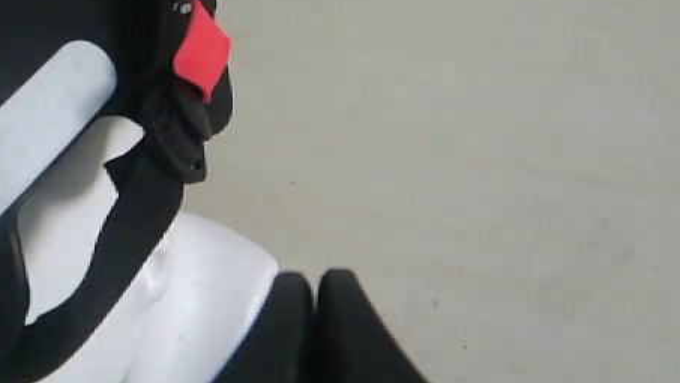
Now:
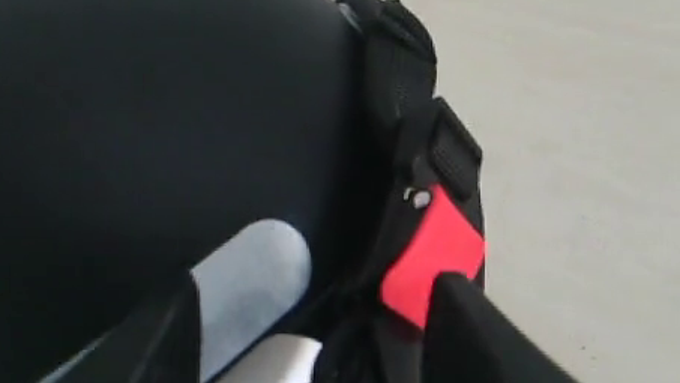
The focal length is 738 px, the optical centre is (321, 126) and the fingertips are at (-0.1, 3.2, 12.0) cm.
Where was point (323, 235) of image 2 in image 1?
[117, 49]
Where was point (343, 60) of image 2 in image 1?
out of view
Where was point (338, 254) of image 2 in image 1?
[131, 60]
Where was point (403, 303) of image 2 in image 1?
[190, 73]
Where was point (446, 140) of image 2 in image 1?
out of view
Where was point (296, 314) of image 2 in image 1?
[113, 102]
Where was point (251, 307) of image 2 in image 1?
[82, 98]
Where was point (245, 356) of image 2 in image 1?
[84, 133]
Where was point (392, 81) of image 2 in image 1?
out of view
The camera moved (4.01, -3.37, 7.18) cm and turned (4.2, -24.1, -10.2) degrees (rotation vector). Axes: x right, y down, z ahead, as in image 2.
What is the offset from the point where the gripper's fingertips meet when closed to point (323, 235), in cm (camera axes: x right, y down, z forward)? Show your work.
In image 1: (117, 49)
Lens distortion: small
With the camera's turn undone = (117, 49) rotated by (-4.2, 24.1, 10.2) degrees = (444, 99)
Shift in y = 99 - 235 = -136 px
Pixels from centre = 99 - 126 = -27 px
Depth = (focal length * move down - pixels from centre * move ahead) / shift = (738 * (-3.37) - (-27) * 7.18) / (-136) = (-2487.06 - (-193.86)) / (-136) = -2293.2 / (-136) = 16.9 cm
Right of the camera = (x - centre x) * depth / focal length = (323 - 321) * 16.9 / 738 = 0.0 cm
Down from the camera = (y - centre y) * depth / focal length = (235 - 126) * 16.9 / 738 = 2.5 cm
From the fingertips = (right, down, depth) - fingertips = (0.0, 2.5, 16.9) - (-0.1, 3.2, 12.0) = (0.1, -0.7, 4.9) cm
Would the fingertips close on that exact spot? no
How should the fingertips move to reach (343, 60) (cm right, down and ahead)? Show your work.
In image 1: out of view, so can't triangulate
Depth ~ 19.5 cm
Right of the camera = (x - centre x) * depth / focal length = (343 - 321) * 19.5 / 738 = 0.6 cm
Down from the camera = (y - centre y) * depth / focal length = (60 - 126) * 19.5 / 738 = -1.7 cm
From the fingertips = (right, down, depth) - fingertips = (0.6, -1.7, 19.5) - (-0.1, 3.2, 12.0) = (0.7, -4.9, 7.5) cm
Would the fingertips close on that exact spot? no
